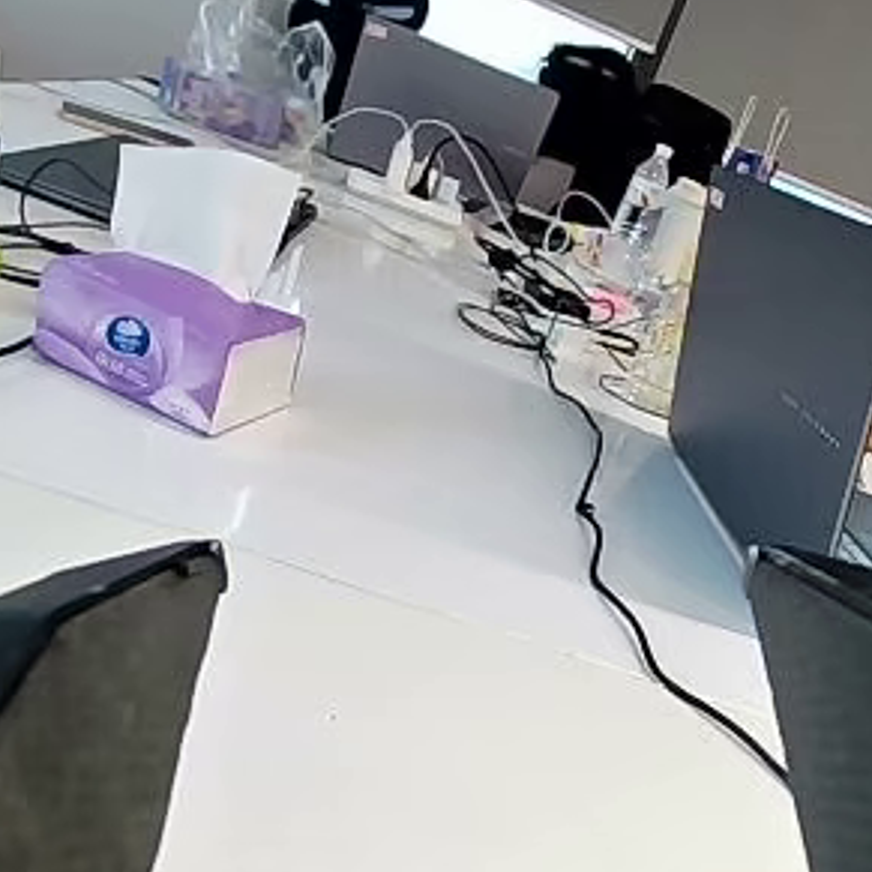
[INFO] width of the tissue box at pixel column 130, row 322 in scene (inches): 3.2
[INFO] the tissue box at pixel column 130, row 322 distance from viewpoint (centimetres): 50.6
